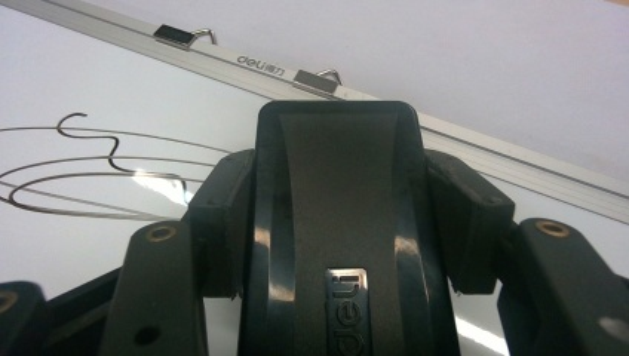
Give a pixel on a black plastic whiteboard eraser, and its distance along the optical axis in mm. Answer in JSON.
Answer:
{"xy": [337, 223], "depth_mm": 75}

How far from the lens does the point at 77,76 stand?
141 millimetres

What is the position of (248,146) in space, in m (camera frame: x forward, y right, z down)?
(0.127, -0.025, -0.013)

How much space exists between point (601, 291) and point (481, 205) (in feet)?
0.07

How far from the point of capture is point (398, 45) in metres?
0.17

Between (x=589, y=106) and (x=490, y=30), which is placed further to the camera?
(x=490, y=30)

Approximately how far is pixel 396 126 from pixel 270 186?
3.8cm

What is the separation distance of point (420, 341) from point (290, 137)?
57mm

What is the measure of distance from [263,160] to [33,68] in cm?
13.3

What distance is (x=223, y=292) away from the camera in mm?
70

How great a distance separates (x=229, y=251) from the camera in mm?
67

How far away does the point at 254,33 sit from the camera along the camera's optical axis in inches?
6.57

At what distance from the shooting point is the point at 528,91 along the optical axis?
156mm

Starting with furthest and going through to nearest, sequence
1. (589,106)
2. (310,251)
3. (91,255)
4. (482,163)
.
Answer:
1. (589,106)
2. (482,163)
3. (91,255)
4. (310,251)

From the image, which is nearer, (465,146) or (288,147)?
(288,147)

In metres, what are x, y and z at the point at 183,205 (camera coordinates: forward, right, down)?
(0.115, -0.046, 0.009)

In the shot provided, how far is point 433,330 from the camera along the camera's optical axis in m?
0.07

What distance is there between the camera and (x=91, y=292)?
0.200ft
